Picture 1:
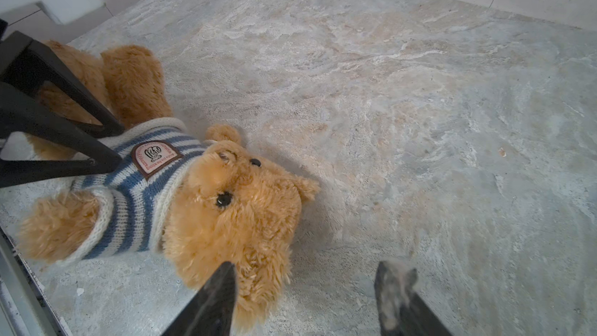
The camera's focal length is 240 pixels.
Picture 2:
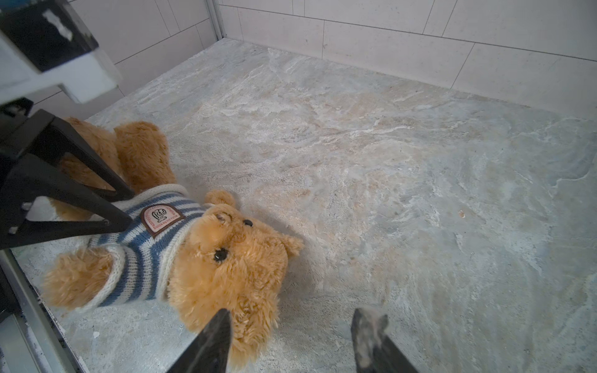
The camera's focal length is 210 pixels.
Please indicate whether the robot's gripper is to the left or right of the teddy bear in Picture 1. right
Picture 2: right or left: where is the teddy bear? left
